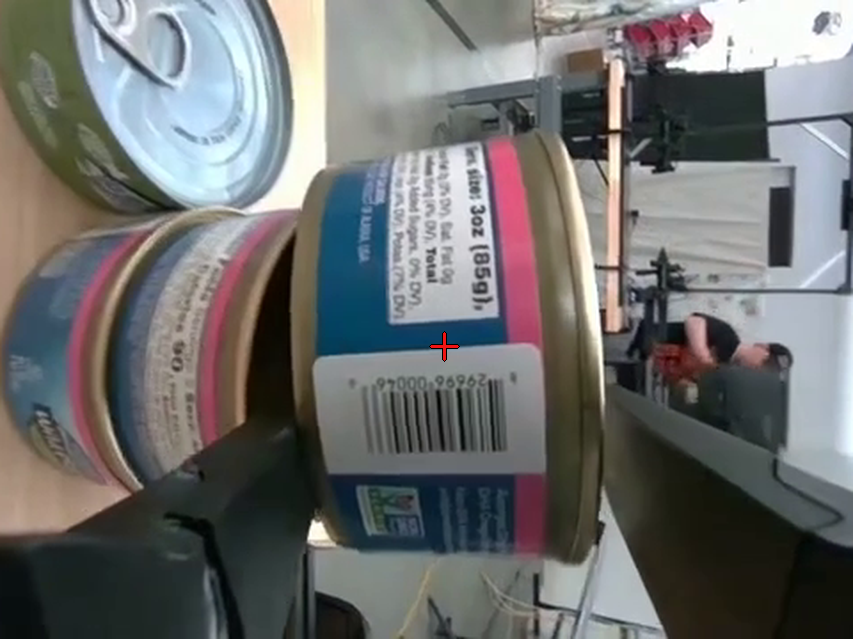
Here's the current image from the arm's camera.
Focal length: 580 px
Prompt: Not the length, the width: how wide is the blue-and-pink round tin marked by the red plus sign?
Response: roughly 4.8 centimeters

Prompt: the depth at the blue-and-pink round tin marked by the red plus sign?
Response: roughly 8.9 centimeters

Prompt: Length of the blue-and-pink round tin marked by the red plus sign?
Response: roughly 7.4 centimeters

